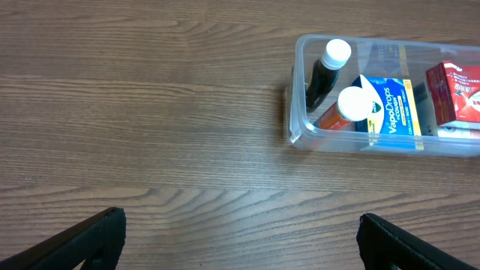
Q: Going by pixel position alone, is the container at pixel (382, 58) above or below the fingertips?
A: above
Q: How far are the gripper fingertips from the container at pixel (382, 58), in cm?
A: approx. 34.2 cm
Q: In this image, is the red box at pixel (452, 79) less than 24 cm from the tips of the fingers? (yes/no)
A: no
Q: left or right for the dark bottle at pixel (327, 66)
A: right
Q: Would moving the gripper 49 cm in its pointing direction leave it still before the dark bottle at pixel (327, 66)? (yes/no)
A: no
